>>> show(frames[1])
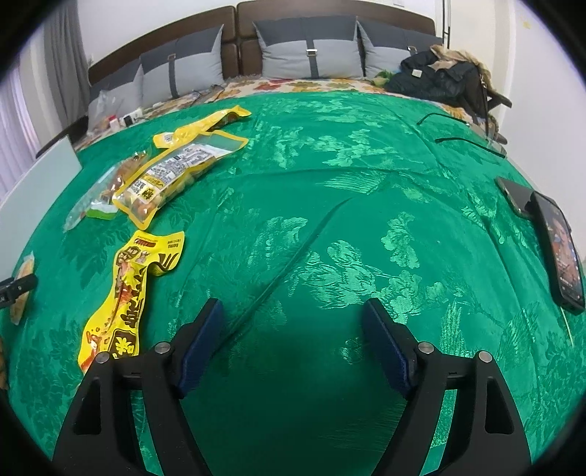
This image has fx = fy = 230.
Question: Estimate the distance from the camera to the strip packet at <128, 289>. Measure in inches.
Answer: 5.1

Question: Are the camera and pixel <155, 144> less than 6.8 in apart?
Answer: no

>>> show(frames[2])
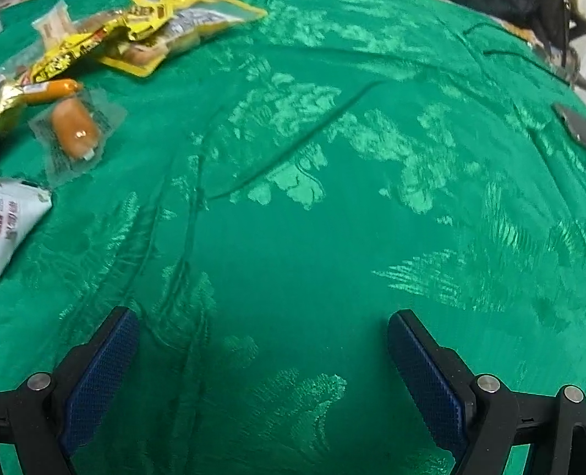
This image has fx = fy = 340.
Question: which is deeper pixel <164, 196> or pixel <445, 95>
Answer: pixel <445, 95>

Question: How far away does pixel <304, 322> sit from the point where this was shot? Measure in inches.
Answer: 5.0

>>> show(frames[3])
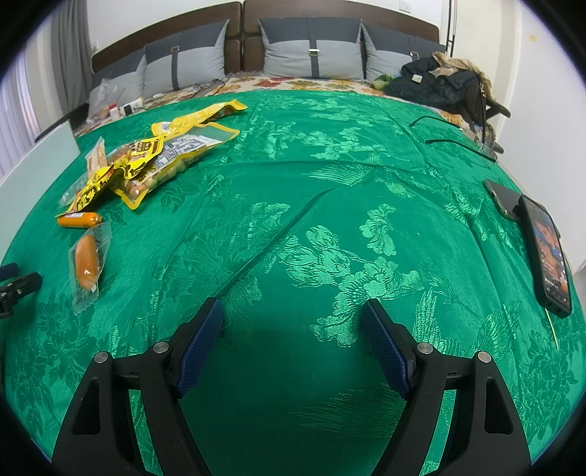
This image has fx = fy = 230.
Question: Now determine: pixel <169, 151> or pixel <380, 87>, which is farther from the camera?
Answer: pixel <380, 87>

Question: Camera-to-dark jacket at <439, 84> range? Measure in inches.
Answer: 29.6

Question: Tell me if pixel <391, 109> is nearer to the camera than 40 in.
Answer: yes

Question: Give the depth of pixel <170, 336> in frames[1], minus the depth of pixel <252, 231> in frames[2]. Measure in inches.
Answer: -1.3

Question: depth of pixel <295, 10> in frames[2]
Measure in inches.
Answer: 13.1

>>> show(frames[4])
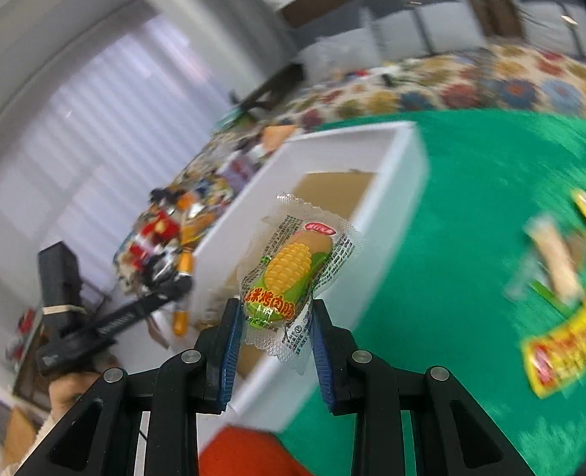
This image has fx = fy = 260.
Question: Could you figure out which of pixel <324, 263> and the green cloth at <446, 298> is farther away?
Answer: green cloth at <446, 298>

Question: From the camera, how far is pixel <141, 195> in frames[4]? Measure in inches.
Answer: 101.5

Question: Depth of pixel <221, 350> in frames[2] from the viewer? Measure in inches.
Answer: 4.6

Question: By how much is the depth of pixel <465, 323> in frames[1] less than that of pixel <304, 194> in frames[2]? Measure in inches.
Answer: 2.3

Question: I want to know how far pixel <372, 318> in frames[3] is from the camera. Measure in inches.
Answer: 3.9

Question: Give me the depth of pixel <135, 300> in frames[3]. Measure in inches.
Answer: 4.9

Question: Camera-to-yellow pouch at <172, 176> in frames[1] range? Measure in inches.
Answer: 7.7

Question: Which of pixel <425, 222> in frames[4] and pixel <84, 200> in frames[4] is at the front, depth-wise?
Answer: pixel <425, 222> in frames[4]

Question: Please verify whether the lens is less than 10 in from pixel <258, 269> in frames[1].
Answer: yes

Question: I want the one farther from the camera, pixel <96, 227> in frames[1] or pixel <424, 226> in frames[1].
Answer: pixel <96, 227> in frames[1]

